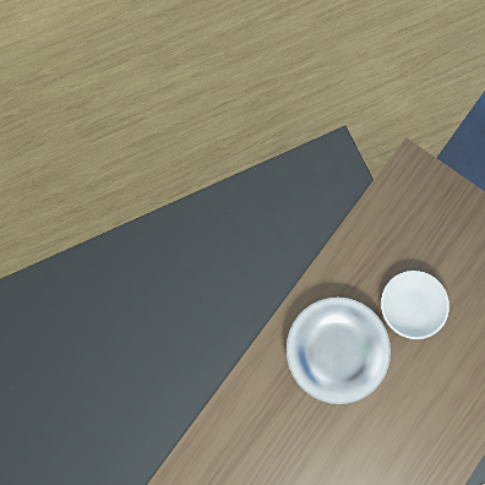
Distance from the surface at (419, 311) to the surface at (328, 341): 15 centimeters
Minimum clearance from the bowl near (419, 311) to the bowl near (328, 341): 1 centimeter
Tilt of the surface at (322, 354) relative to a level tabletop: 0 deg
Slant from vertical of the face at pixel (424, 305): 88 deg
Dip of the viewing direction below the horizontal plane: 80 deg
